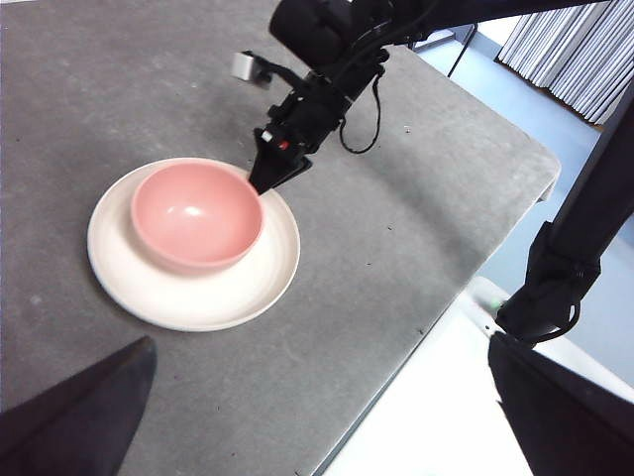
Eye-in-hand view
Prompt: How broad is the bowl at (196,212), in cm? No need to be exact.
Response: 14 cm, roughly.

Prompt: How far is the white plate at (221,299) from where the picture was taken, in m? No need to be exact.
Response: It's roughly 0.47 m from the lens.

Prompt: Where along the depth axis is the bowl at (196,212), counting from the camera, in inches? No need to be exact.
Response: 20 in.

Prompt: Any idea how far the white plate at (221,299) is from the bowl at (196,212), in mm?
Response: It comes to 111 mm.

